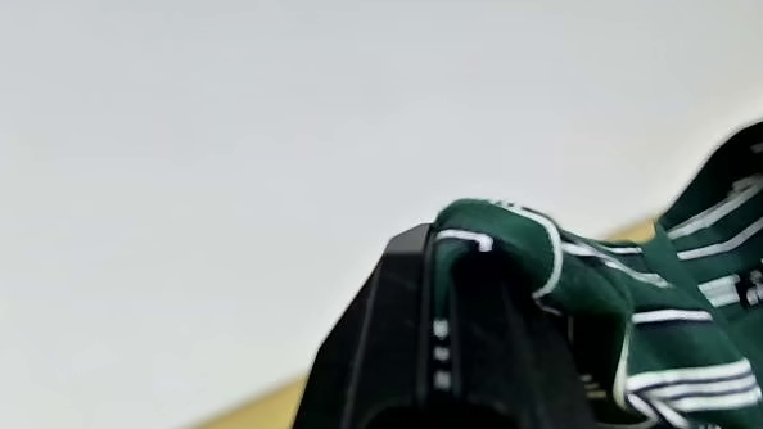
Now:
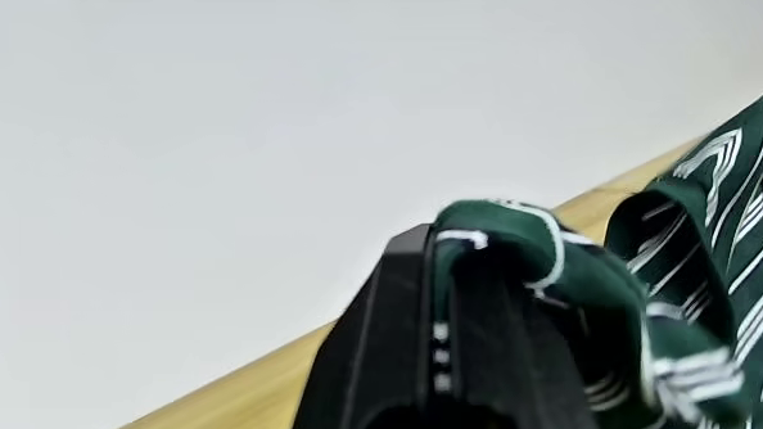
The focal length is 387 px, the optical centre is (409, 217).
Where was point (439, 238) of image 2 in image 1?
on the gripper
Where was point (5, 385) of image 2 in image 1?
[52, 407]
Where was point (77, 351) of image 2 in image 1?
[124, 376]
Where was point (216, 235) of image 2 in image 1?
[266, 265]
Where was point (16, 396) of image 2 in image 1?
[61, 417]
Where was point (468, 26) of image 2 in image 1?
[539, 53]
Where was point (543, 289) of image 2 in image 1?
on the gripper
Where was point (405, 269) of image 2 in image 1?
on the gripper
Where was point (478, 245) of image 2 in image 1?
on the gripper
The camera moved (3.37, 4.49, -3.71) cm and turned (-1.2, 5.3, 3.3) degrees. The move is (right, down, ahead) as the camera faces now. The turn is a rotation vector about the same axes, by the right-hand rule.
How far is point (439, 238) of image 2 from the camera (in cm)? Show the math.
Same point in image 1: it moves with the camera, so can't triangulate
Depth by eye ≈ 7.0 cm
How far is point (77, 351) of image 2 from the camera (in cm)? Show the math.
Same point in image 1: (124, 376)
Lens distortion: small
Corrected for the turn = (124, 376) rotated by (1.2, -5.3, -3.3) degrees = (78, 396)
Parallax in y = 396 - 351 = 45 px
Pixels from centre = 396 - 217 = 179 px
Depth = (focal length · move down - pixels from centre · move ahead) / parallax = (387 · 4.49 - 179 · (-3.71)) / 45 = (1737.63 - (-664.09)) / 45 = 2401.72 / 45 = 53.4 cm
